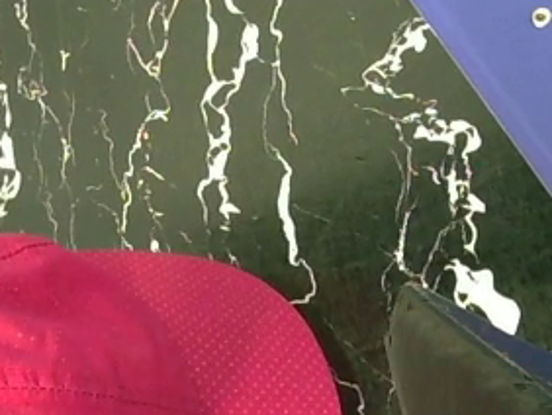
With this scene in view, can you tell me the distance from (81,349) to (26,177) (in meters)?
0.299

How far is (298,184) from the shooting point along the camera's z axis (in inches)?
15.97

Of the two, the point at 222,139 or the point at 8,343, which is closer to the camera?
the point at 8,343

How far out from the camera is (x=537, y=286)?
33.5cm

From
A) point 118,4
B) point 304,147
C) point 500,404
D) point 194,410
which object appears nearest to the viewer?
point 500,404

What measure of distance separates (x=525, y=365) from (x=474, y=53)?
19.6 cm

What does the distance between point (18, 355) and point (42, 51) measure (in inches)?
13.62

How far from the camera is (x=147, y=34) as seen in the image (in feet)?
1.581

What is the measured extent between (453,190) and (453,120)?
0.033 metres

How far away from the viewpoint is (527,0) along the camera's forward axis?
0.278 metres

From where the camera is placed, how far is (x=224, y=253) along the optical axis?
0.426 m

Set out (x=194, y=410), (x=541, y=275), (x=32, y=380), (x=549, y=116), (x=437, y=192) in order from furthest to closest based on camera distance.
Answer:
1. (x=437, y=192)
2. (x=541, y=275)
3. (x=194, y=410)
4. (x=549, y=116)
5. (x=32, y=380)

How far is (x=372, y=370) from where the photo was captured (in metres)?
0.370

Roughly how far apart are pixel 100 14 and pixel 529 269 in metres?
0.323

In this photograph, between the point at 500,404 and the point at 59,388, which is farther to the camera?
the point at 59,388

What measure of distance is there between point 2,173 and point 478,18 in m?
0.381

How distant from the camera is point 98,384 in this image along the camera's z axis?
0.850 feet

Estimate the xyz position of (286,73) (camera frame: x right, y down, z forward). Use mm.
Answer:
(5, -73, 419)

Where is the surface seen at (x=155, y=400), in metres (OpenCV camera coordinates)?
(-0.045, 0.071, 0.279)

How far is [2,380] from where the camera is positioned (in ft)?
0.784

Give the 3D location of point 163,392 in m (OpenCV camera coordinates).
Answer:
(-0.042, 0.069, 0.284)

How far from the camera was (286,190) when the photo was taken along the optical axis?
1.342 ft

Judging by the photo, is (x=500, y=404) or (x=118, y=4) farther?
(x=118, y=4)
